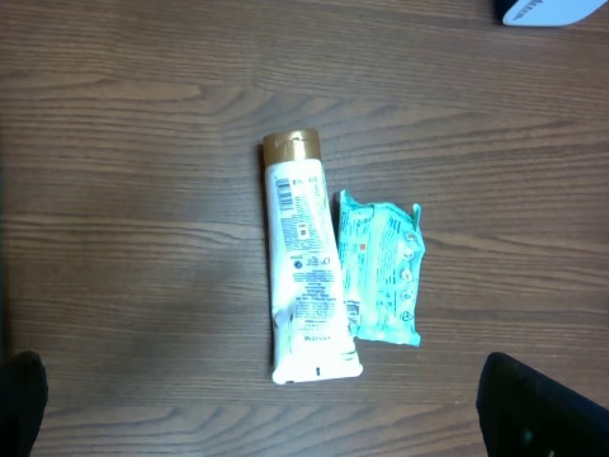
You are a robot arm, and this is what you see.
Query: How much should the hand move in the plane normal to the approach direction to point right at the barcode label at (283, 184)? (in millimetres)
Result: 23 mm right, then 41 mm down
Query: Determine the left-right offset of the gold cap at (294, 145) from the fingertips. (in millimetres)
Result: 32 mm right
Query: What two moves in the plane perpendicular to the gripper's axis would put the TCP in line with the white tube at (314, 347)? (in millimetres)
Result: 49 mm right, then 164 mm down
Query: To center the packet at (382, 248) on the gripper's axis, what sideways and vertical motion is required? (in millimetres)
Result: 110 mm right, then 99 mm down
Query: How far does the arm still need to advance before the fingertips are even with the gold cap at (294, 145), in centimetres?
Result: 26 cm
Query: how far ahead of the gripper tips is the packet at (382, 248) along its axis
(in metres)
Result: 0.24 m
